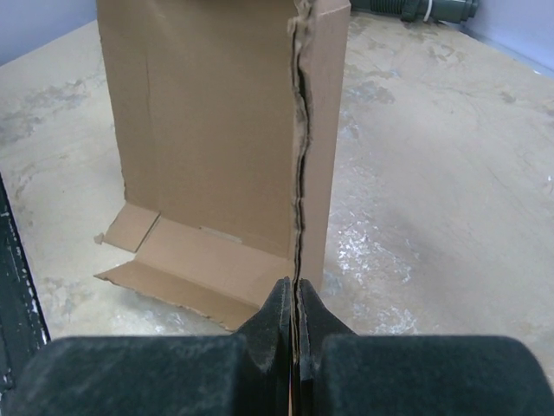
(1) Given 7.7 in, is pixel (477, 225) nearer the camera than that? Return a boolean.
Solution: False
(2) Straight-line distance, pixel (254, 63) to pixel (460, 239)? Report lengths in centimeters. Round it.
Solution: 28 cm
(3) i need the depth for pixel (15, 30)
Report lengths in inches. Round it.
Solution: 30 in
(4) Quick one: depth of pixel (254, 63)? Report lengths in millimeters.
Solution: 338 mm
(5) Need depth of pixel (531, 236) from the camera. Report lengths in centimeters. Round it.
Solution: 38 cm
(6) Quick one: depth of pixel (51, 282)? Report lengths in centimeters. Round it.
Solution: 47 cm
